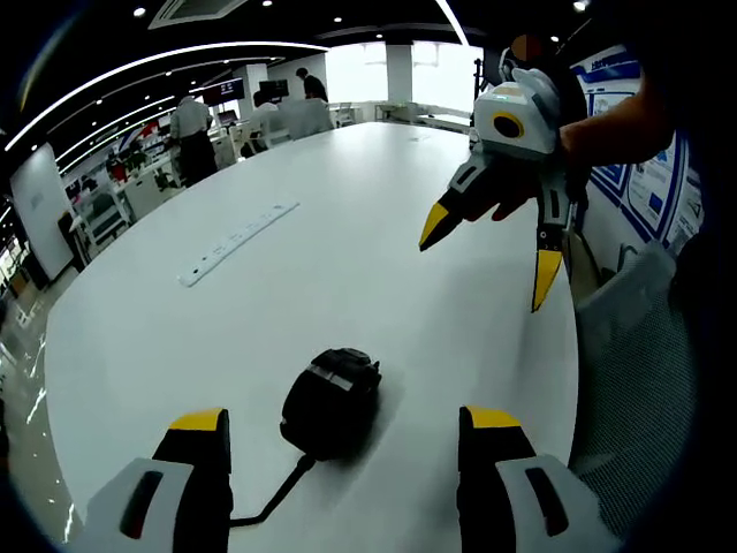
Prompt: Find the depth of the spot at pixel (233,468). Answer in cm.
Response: 16.2 cm.

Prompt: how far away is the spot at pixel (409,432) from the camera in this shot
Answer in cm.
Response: 18.9 cm.

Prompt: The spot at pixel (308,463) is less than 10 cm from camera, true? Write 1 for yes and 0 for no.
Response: 0

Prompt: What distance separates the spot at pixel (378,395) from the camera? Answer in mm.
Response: 216 mm.

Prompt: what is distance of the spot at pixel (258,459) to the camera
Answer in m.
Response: 0.172 m.

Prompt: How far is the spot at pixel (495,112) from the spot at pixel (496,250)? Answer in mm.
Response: 286 mm.

